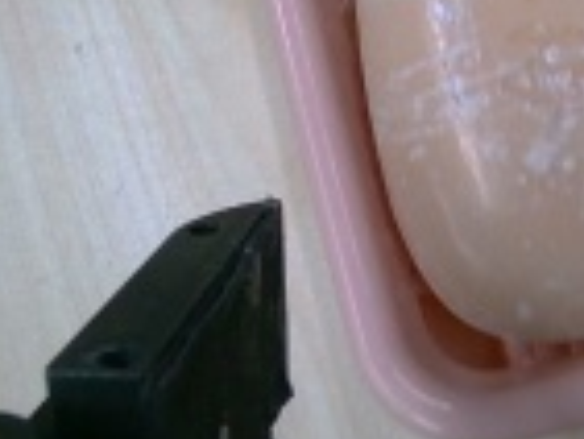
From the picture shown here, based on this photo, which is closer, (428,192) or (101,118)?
(428,192)

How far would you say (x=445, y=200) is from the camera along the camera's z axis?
128mm

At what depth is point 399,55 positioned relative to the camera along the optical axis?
13.0 cm

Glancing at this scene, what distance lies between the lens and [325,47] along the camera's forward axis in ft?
0.47

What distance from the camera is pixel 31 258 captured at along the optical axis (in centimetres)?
19.0

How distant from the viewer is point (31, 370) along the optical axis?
0.19 m

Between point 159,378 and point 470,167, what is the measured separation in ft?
0.22

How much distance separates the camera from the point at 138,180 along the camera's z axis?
0.18 meters

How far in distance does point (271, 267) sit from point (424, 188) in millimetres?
38

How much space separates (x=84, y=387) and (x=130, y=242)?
11.5 cm

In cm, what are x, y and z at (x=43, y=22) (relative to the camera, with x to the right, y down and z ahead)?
(-4.9, -4.0, 19.4)

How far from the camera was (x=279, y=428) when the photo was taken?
17.3 cm

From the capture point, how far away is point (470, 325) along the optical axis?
13.7 cm

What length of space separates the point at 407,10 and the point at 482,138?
2.2cm

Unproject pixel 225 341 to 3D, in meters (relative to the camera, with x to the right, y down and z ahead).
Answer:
(-0.005, 0.011, 0.085)

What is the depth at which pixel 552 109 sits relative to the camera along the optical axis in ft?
0.39

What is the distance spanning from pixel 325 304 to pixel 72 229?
0.173 feet

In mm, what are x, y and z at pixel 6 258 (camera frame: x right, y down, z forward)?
(-54, 8, 192)

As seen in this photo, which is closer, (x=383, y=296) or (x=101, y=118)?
(x=383, y=296)
